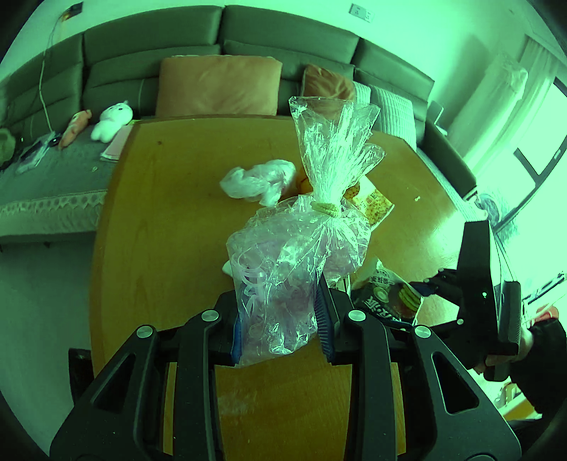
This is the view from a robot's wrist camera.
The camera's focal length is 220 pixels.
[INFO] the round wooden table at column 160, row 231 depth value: 23.1 cm
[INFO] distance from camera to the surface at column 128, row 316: 16.7 cm
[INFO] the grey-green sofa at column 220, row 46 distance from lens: 76.8 cm
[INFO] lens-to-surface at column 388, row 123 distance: 101.9 cm
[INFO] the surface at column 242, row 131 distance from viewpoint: 38.4 cm
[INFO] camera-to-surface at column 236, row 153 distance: 34.3 cm
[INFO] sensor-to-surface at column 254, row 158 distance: 34.5 cm
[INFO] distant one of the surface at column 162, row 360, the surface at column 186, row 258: The surface at column 186, row 258
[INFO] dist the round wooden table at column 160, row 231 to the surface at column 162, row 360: 20.5 cm
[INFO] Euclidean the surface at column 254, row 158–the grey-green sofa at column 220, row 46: 92.2 cm
